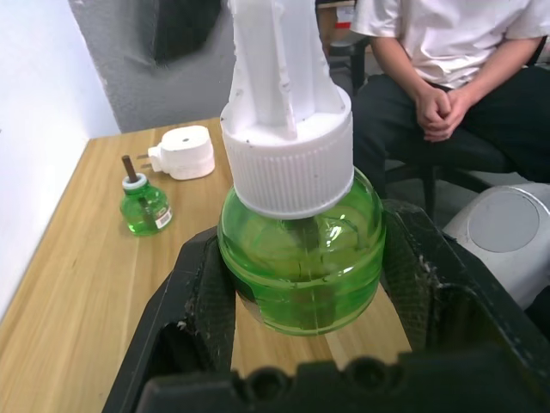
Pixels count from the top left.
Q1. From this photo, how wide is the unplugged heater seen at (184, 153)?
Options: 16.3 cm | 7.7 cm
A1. 7.7 cm

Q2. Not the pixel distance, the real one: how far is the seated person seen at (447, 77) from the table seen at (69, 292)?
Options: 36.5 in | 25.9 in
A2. 36.5 in

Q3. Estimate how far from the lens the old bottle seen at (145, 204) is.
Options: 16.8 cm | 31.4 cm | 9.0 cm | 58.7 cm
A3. 31.4 cm

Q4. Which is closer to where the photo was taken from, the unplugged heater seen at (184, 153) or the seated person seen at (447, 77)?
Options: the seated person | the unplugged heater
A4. the unplugged heater

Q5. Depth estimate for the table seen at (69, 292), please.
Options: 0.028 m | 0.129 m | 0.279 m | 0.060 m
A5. 0.279 m

